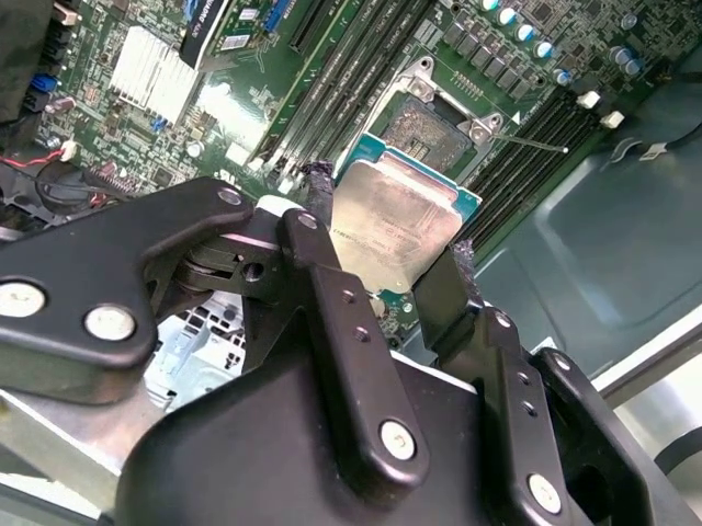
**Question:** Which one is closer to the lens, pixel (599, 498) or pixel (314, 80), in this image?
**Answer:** pixel (599, 498)

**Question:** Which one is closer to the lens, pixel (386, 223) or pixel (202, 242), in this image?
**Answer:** pixel (202, 242)

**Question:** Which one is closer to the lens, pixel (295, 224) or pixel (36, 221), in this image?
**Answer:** pixel (295, 224)

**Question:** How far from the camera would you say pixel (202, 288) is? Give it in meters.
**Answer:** 0.101

